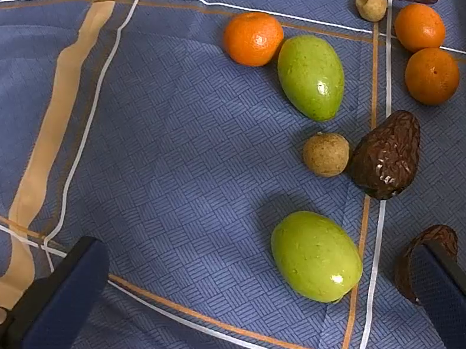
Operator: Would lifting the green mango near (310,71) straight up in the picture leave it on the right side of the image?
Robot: yes
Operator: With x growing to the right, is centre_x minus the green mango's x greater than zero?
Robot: no
